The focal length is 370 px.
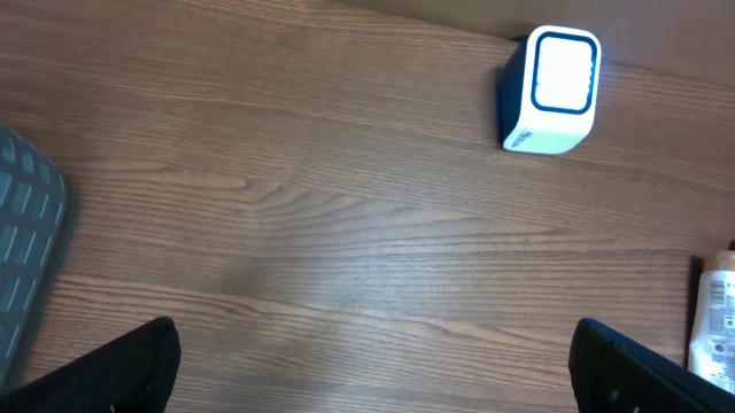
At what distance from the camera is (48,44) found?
1.353ft

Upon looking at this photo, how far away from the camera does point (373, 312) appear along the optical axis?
388 millimetres

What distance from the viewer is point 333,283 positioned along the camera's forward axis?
0.390 meters

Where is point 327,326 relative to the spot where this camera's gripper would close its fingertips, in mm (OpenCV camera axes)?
(-42, 87, 283)

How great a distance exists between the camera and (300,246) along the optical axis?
0.395 m

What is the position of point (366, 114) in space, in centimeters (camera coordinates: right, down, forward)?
(-0.4, -11.2, 44.6)

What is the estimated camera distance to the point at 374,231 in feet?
1.348

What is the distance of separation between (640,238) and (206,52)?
1.879 feet

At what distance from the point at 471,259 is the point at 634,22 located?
1.184 feet

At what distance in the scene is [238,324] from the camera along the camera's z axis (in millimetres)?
367

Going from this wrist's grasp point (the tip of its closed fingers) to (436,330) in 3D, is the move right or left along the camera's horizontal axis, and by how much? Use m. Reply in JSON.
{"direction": "right", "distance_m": 0.071}

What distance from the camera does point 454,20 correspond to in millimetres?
489

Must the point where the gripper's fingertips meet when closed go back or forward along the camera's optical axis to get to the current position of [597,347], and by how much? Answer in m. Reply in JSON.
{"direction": "back", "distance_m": 0.017}

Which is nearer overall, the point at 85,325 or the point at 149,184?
the point at 85,325

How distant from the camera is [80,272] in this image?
0.358 m

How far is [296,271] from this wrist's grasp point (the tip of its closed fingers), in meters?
0.304

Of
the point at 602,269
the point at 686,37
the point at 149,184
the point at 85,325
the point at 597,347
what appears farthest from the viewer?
the point at 686,37

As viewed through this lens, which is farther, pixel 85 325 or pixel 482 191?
pixel 482 191

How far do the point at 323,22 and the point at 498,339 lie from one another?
431mm

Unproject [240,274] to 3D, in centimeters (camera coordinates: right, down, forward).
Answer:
(-13.2, 6.8, 37.9)

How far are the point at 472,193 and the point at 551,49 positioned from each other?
177mm

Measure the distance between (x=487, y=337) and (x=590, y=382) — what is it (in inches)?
13.42

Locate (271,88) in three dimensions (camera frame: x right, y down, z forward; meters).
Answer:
(-0.116, -0.140, 0.437)

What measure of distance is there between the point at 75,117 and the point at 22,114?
50 mm

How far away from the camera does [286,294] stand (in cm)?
38.0

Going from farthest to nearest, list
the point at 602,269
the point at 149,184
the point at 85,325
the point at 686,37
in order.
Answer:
1. the point at 686,37
2. the point at 602,269
3. the point at 149,184
4. the point at 85,325

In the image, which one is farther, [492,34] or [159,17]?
[492,34]
